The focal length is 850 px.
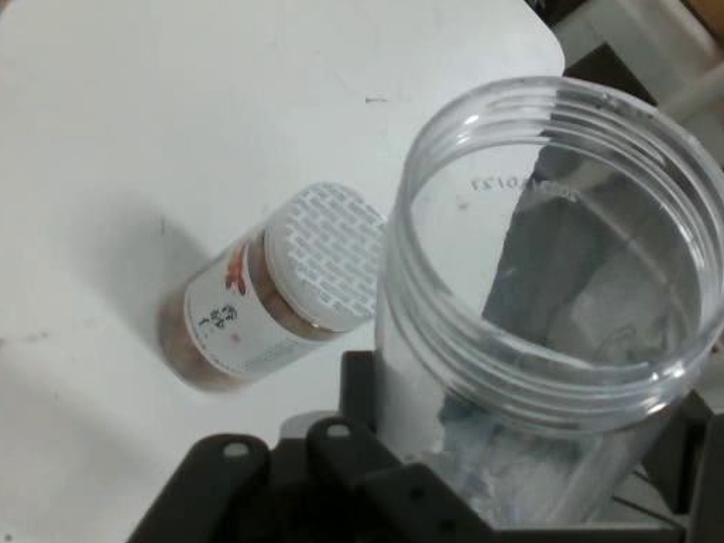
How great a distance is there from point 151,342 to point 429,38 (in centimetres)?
36.5

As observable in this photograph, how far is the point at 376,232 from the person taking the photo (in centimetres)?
38.3

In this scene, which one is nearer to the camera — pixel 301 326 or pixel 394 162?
pixel 301 326

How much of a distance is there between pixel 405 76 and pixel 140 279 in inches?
11.40

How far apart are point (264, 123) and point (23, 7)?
14.7cm

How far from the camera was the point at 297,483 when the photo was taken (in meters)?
0.138

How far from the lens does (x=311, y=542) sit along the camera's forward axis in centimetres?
14.3

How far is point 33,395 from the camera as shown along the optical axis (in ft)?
1.253

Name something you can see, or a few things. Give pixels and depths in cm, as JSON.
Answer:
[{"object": "white-lidded spice jar", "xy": [274, 309], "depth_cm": 36.3}, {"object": "table", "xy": [198, 124], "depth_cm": 49.8}]

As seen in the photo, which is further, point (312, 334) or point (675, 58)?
point (675, 58)

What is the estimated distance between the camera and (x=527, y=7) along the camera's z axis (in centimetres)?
78.4

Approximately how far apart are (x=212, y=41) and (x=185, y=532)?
0.456 meters

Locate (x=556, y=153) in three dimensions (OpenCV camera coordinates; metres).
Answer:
(0.042, -0.026, 0.185)

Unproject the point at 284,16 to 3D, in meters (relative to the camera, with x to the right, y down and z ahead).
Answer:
(-0.052, -0.171, 0.579)

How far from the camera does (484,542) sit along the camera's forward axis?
105 mm

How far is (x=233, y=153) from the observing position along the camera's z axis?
1.664 ft

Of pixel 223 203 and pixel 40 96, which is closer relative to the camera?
pixel 40 96

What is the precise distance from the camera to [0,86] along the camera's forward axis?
1.410ft
